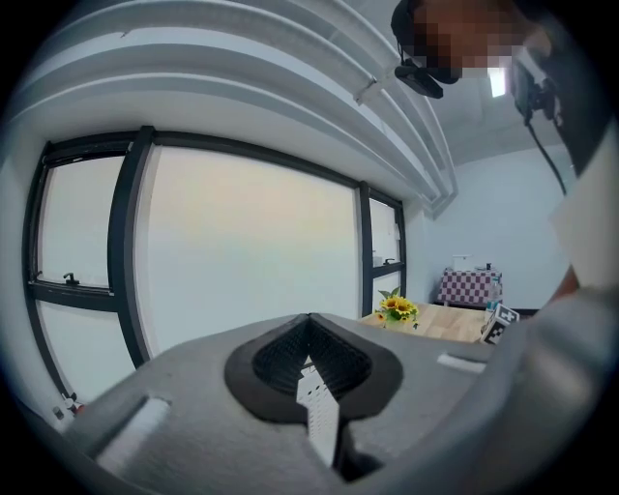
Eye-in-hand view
Next, the distance between the surface at (423,153) and the surface at (267,205). Tell me briefly. Roughly 146.4 cm.
Can you measure the surface at (388,213) to the surface at (351,288)? Tell me briefly. I'd say 107.2 cm.
Depth of the surface at (423,153) from the viewer? Tell me briefly. The surface at (423,153) sits about 102.2 cm away.
Depth reading at the surface at (388,213)? Tell me briefly. Roughly 166.7 cm.
What's the as-the-crow-flies distance from the surface at (310,258) to the surface at (375,253)? Tell me briefly. 77.8 cm
